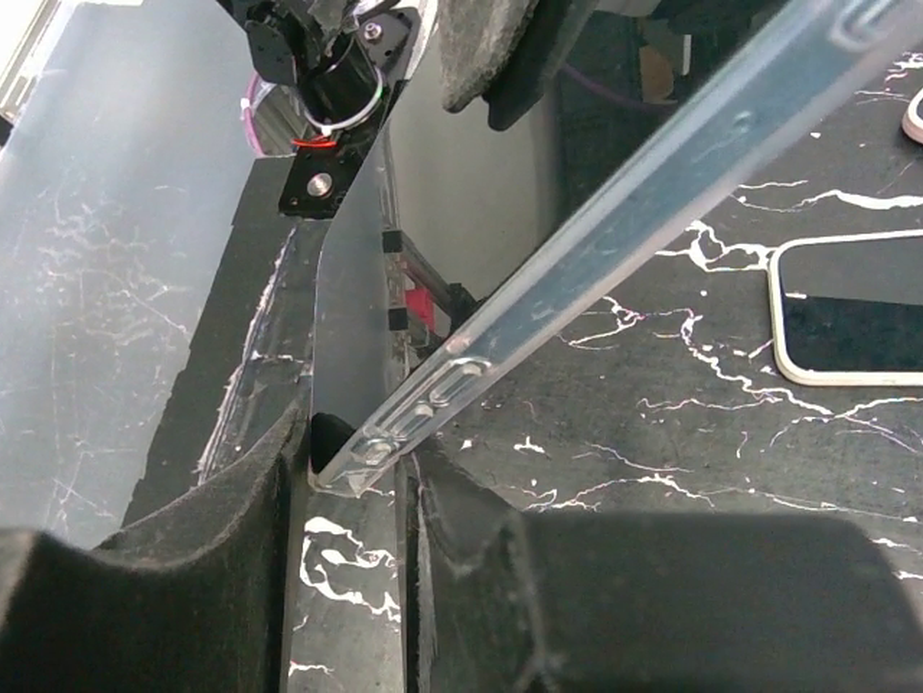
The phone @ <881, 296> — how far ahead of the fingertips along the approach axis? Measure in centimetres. 12.2
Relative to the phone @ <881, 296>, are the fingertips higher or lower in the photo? lower
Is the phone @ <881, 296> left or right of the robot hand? right
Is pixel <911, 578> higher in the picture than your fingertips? no
